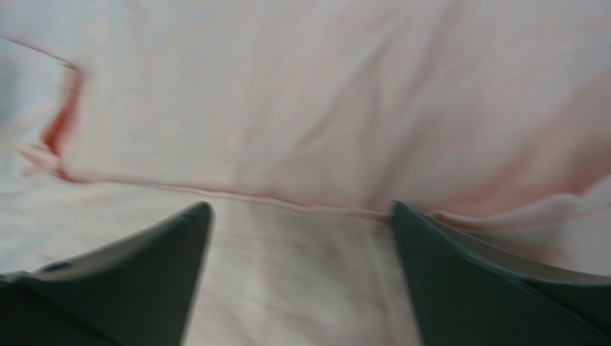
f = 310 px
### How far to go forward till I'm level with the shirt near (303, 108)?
5.6 centimeters

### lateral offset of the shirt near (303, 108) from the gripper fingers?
Right 0.1 centimeters

